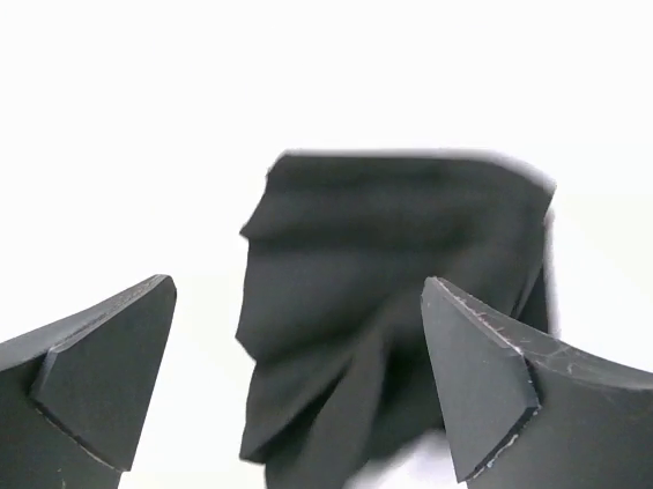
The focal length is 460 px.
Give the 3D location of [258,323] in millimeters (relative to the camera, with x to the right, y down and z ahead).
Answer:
(-56, 64, 373)

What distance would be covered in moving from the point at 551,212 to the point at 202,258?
0.976ft

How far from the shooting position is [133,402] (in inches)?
4.64

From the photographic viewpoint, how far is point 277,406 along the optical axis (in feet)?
1.151

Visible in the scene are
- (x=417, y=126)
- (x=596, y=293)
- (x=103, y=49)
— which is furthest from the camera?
(x=103, y=49)

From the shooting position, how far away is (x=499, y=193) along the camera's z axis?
0.364 m

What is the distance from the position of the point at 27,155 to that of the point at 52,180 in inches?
2.39

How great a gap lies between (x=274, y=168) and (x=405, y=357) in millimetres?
199

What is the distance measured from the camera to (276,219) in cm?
39.7

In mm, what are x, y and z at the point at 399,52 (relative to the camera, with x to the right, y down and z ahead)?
(71, -189, 443)

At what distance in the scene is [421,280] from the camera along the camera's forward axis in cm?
36.0

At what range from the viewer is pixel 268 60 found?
1.567 feet

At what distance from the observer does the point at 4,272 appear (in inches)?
18.11

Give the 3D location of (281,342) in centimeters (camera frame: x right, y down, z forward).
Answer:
(-3.6, 7.9, 36.5)

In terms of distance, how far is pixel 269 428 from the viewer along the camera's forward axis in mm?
344

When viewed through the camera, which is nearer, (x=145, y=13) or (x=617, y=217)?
(x=617, y=217)

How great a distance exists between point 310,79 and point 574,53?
9.54 inches

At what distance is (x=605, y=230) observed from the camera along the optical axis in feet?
1.131

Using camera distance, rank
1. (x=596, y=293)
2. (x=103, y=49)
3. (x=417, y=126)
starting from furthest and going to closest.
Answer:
(x=103, y=49) → (x=417, y=126) → (x=596, y=293)

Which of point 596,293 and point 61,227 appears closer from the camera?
point 596,293

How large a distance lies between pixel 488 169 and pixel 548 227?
65 mm

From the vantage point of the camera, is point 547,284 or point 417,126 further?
point 417,126

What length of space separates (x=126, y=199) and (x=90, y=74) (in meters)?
0.194
